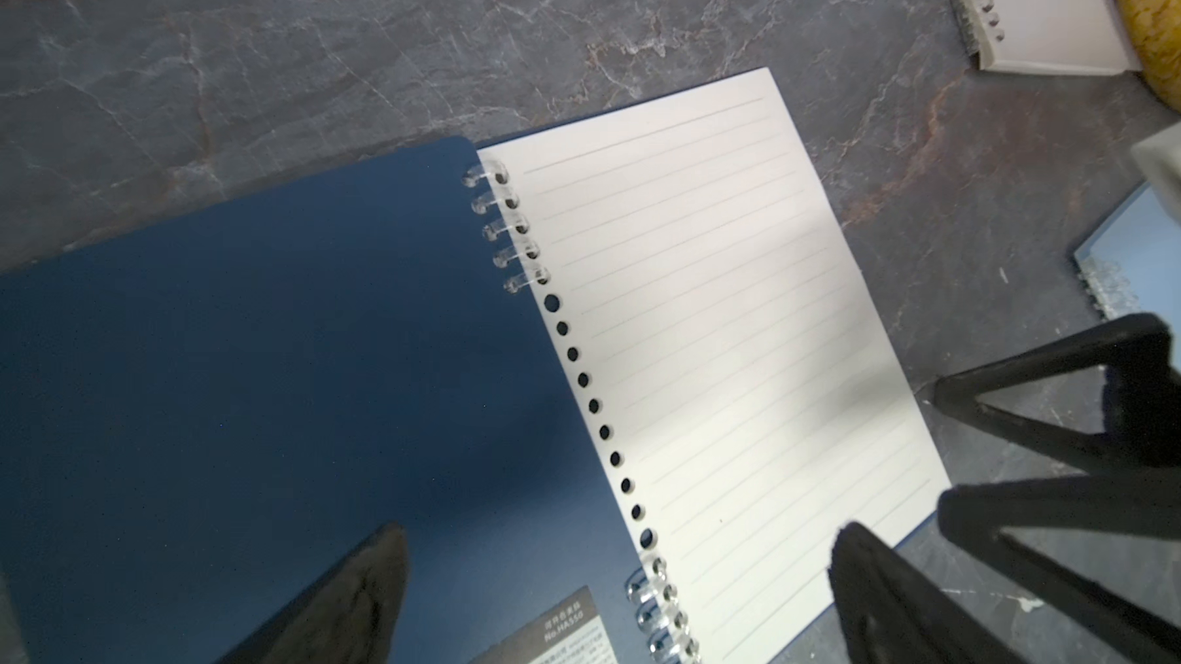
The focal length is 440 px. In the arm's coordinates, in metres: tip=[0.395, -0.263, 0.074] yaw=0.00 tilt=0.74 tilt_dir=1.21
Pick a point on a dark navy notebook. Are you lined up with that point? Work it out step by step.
Dark navy notebook: pixel (281, 372)
Going straight down, the gripper lands at: (570, 482)
Error right in the picture ~ -0.088 m
Error up in the picture ~ 0.034 m
Picture right, in the arm's axes = (cos(yaw), sin(yaw)) = (cos(0.00), sin(0.00)) = (1.000, 0.000)
Picture up, in the arm's axes = (-sin(yaw), cos(yaw)) = (0.000, 1.000)
Move = error right * picture right + error up * picture up = -0.088 * (1.000, 0.000) + 0.034 * (0.000, 1.000) = (-0.088, 0.034) m
Goal = tip + move = (0.395, -0.263) + (-0.088, 0.034) = (0.307, -0.229) m
Distance to move = sqrt((-0.088)**2 + 0.034**2) = 0.094 m
Lined up (within 0.02 m)? 0.094 >= 0.02, so no
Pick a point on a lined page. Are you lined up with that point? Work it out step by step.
Lined page: pixel (748, 394)
Going straight down, the gripper lands at: (570, 482)
Error right in the picture ~ 0.074 m
Error up in the picture ~ 0.027 m
Picture right, in the arm's axes = (cos(yaw), sin(yaw)) = (cos(0.00), sin(0.00)) = (1.000, 0.000)
Picture up, in the arm's axes = (-sin(yaw), cos(yaw)) = (0.000, 1.000)
Move = error right * picture right + error up * picture up = 0.074 * (1.000, 0.000) + 0.027 * (0.000, 1.000) = (0.074, 0.027) m
Goal = tip + move = (0.395, -0.263) + (0.074, 0.027) = (0.469, -0.236) m
Distance to move = sqrt(0.074**2 + 0.027**2) = 0.079 m
Lined up (within 0.02 m)? 0.079 >= 0.02, so no
